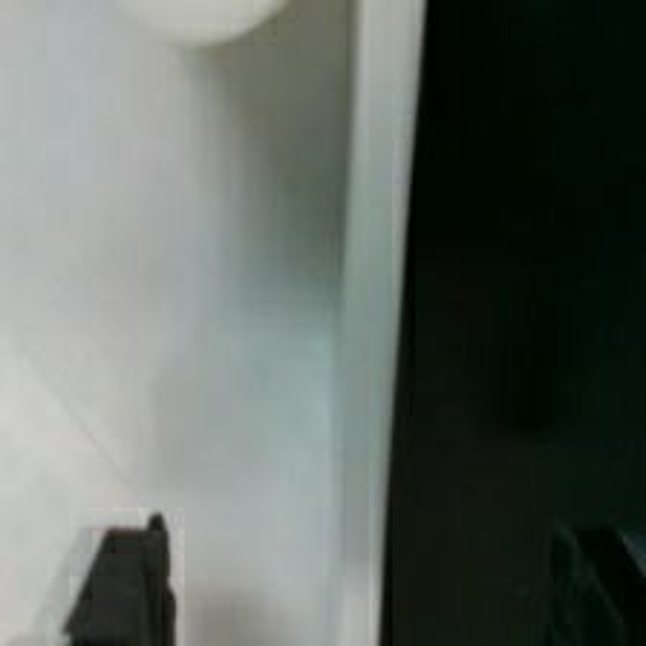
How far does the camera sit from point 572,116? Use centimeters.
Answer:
8 centimetres
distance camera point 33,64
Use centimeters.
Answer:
8 centimetres
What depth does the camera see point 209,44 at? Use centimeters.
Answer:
8 centimetres
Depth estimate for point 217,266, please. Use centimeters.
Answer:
9 centimetres
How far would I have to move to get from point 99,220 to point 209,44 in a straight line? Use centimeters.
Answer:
3 centimetres
